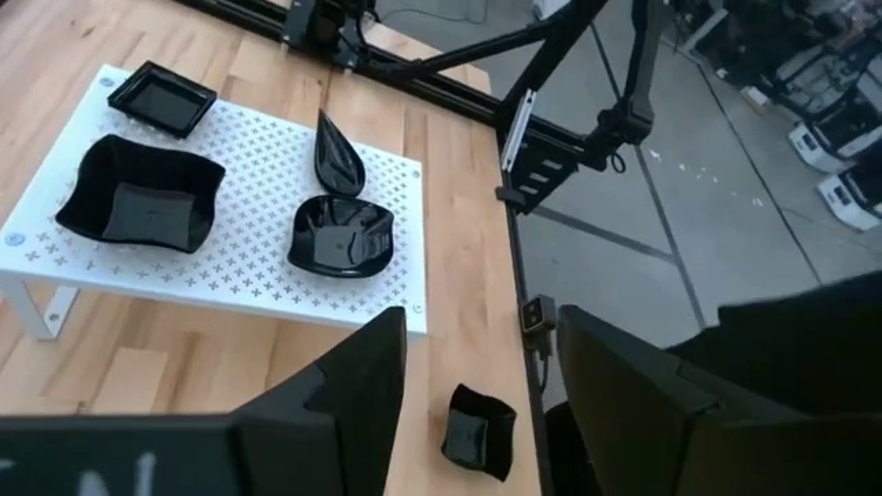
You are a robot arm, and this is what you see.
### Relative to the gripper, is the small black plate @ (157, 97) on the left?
yep

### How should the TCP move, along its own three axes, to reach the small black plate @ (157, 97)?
26.5 cm to the left / 5.1 cm up / 31.7 cm forward

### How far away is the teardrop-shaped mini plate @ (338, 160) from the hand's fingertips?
approximately 36.8 cm

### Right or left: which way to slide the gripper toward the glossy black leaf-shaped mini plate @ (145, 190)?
left

